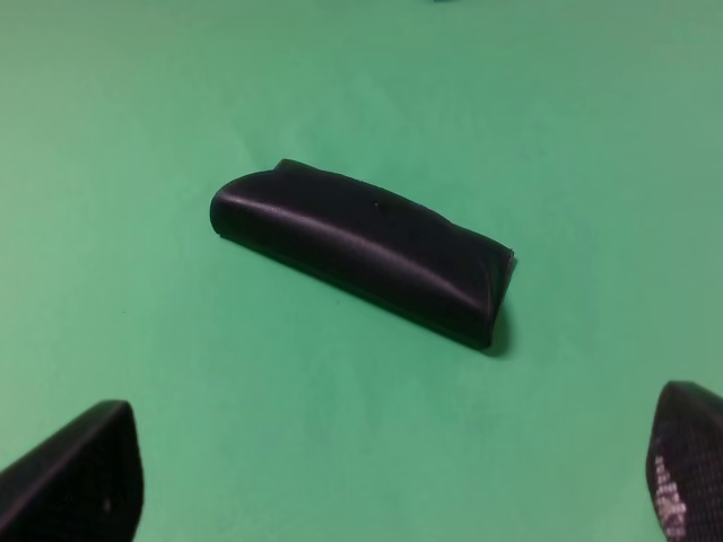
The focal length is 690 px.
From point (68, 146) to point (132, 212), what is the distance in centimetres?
7.1

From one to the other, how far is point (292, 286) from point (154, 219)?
93mm

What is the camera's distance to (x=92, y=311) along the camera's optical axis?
1.207ft

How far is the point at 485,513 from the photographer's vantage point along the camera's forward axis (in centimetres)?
31.8

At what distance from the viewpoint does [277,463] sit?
0.327 meters

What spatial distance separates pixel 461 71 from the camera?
489mm

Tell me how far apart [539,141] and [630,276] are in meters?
0.110

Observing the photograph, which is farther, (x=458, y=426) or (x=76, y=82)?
(x=76, y=82)

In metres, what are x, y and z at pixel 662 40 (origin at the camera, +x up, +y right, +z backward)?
(0.168, 0.224, -0.514)

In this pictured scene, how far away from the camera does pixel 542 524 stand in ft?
1.037

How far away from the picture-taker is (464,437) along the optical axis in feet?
1.106

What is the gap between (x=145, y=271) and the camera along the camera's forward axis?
0.382 m

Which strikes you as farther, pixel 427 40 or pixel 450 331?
pixel 427 40

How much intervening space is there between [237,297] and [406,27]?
0.263m

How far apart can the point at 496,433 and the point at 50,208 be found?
0.281m

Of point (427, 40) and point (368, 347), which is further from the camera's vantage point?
point (427, 40)

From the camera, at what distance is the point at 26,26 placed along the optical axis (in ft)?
1.622

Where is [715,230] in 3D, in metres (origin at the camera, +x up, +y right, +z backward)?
(0.022, 0.212, -0.415)

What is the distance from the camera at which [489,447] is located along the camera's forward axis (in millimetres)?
335

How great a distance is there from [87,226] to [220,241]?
0.252 feet

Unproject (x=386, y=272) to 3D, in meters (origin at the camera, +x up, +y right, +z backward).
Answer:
(-0.003, 0.014, -0.357)
